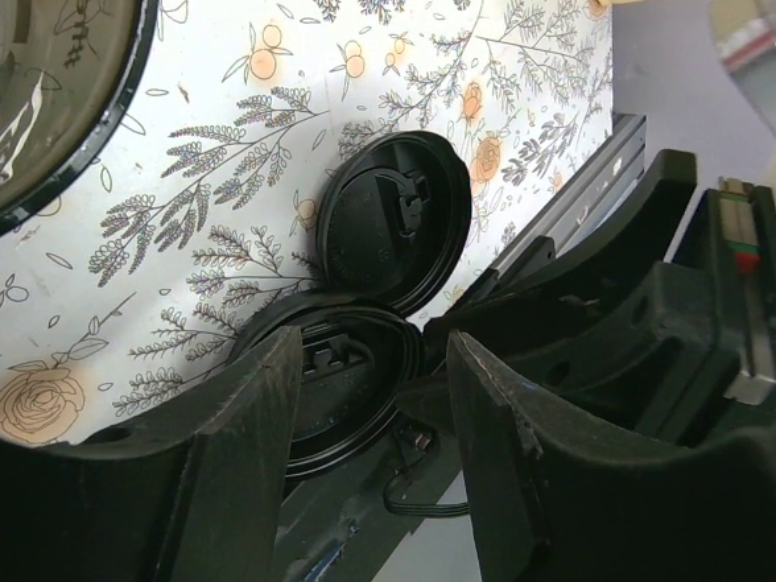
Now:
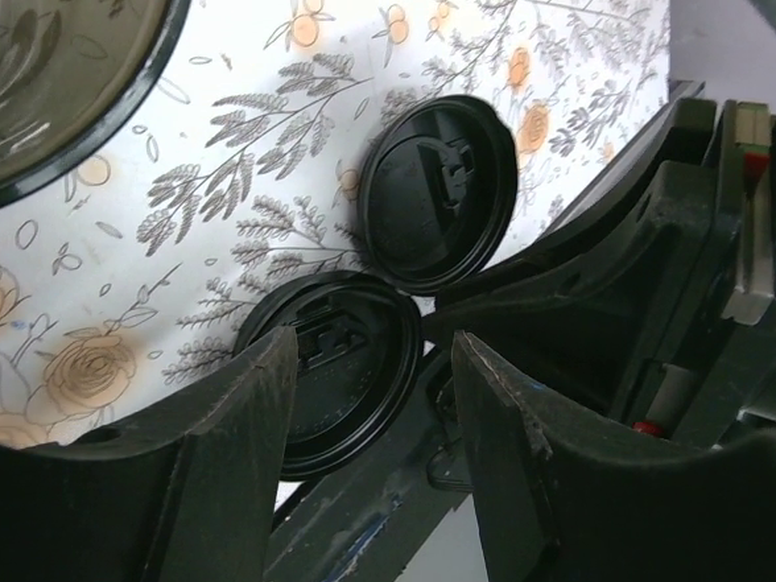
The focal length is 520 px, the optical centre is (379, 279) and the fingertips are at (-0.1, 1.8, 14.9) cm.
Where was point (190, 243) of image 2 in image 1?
[144, 273]
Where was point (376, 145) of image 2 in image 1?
[337, 177]
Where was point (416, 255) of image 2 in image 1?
[371, 282]
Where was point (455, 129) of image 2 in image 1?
[412, 161]
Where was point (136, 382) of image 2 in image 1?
[85, 414]
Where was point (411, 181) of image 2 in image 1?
[368, 211]
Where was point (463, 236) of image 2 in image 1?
[418, 263]
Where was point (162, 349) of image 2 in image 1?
[113, 380]
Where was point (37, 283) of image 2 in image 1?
out of view
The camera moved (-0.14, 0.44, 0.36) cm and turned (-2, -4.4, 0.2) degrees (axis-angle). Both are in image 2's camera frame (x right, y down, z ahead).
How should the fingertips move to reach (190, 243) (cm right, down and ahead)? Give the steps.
Same point in image 1: (144, 273)
Lens distortion: small
Without the rotation = (144, 273) rotated by (2, 4.4, -0.2) degrees = (190, 256)
Shift in y = 256 - 243 = 13 px
Pixels from centre = 256 - 279 = -23 px
Depth = (focal length * move down - pixels from centre * move ahead) / shift = (520 * 0.44 - (-23) * 0.36) / 13 = (228.8 - (-8.28)) / 13 = 237.08 / 13 = 18.2 cm
Right of the camera = (x - centre x) * depth / focal length = (190 - 379) * 18.2 / 520 = -6.6 cm
Down from the camera = (y - centre y) * depth / focal length = (243 - 279) * 18.2 / 520 = -1.3 cm
From the fingertips = (right, down, depth) - fingertips = (-6.6, -1.3, 18.2) - (-0.1, 1.8, 14.9) = (-6.5, -3.1, 3.3) cm
Between the fingers? no
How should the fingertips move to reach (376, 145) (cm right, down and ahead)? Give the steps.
Same point in image 1: (337, 177)
Lens distortion: small
Without the rotation = (337, 177) rotated by (2, 4.4, -0.2) degrees = (376, 158)
Shift in y = 158 - 145 = 13 px
Pixels from centre = 158 - 279 = -121 px
Depth = (focal length * move down - pixels from centre * move ahead) / shift = (520 * 0.44 - (-121) * 0.36) / 13 = (228.8 - (-43.56)) / 13 = 272.36 / 13 = 21.0 cm
Right of the camera = (x - centre x) * depth / focal length = (376 - 379) * 21.0 / 520 = -0.1 cm
Down from the camera = (y - centre y) * depth / focal length = (145 - 279) * 21.0 / 520 = -5.4 cm
From the fingertips = (right, down, depth) - fingertips = (-0.1, -5.4, 21.0) - (-0.1, 1.8, 14.9) = (0.0, -7.2, 6.1) cm
Between the fingers? no
